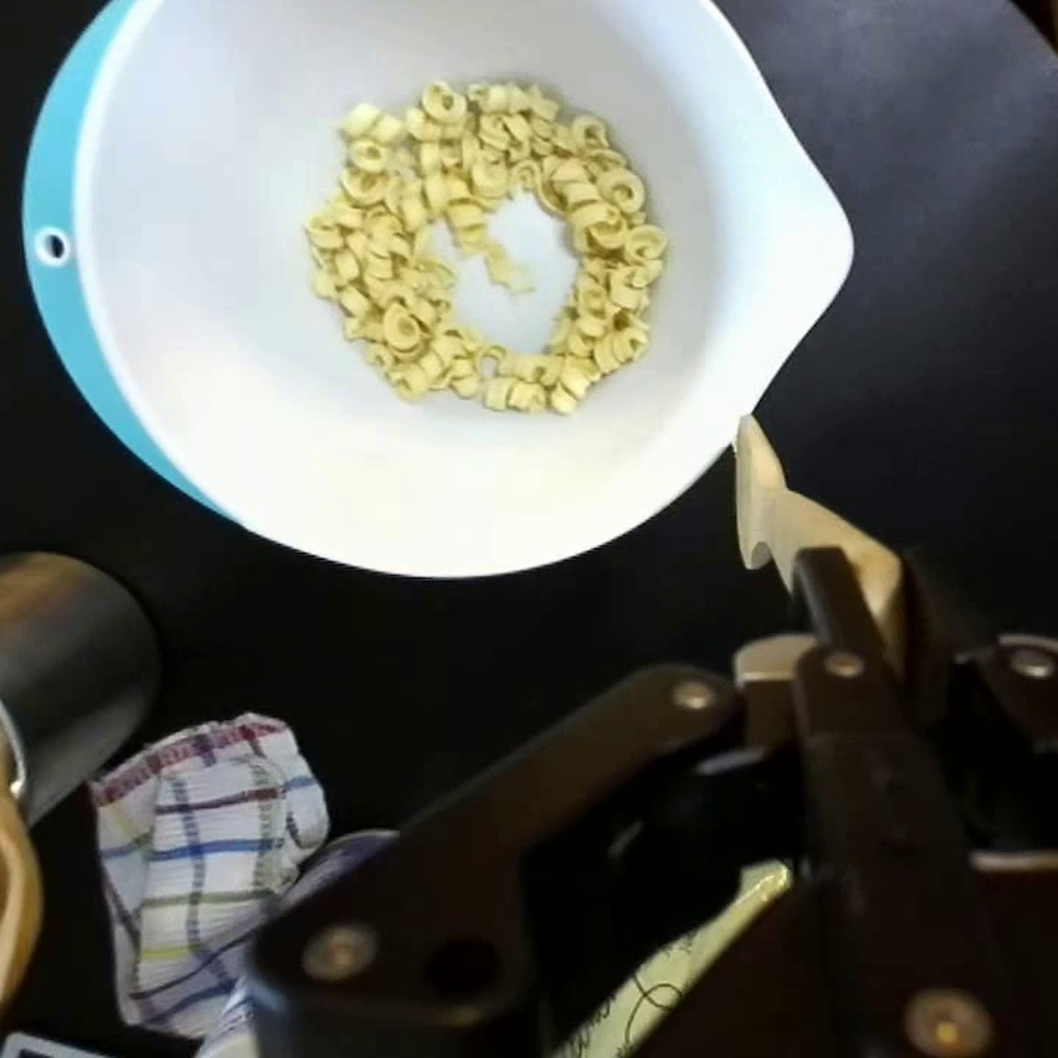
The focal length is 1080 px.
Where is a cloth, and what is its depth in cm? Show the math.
Position in the image: (207, 805)
Endpoints: (106, 891), (299, 866)
Apparent span = √((299 − 106)² + (891 − 866)²) = 195 px
Actual span ≈ 12.1 cm
Depth = focal length × actual span ÷ apparent span = 1080 × 12.1 ÷ 195 = 67.0 cm
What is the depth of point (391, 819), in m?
0.67
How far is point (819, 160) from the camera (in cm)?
59.5
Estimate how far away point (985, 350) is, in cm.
62.1
